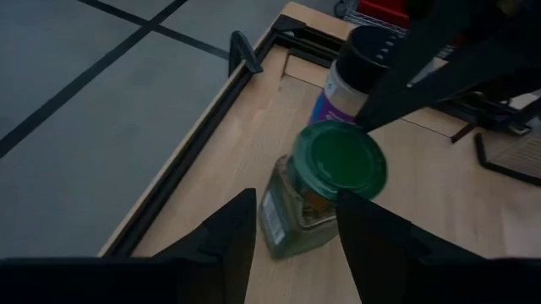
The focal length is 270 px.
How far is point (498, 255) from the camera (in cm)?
39.8
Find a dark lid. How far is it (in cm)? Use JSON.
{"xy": [367, 51], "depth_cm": 16.7}
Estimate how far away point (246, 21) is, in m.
1.954
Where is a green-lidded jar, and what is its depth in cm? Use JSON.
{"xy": [335, 161], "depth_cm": 12.0}
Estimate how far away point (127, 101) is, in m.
1.392
